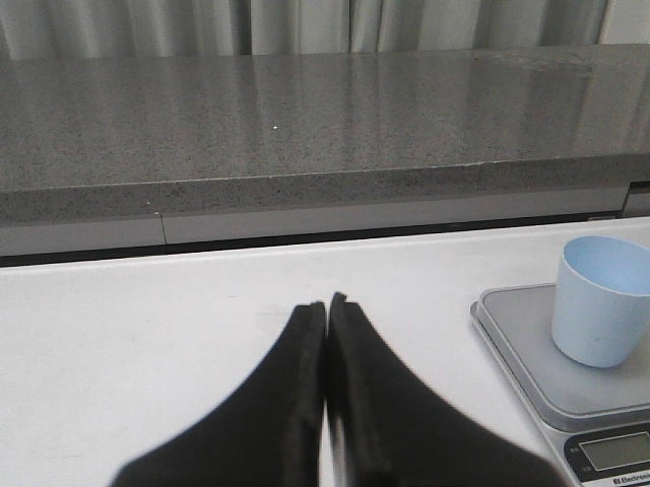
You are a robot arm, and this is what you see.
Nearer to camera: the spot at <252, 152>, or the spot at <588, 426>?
the spot at <588, 426>
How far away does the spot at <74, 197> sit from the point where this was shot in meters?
0.535 metres
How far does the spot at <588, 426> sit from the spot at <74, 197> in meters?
0.518 metres
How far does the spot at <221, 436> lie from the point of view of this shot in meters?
0.066 metres
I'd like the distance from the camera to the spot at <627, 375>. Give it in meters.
0.385 metres
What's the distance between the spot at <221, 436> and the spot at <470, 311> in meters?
0.441 metres
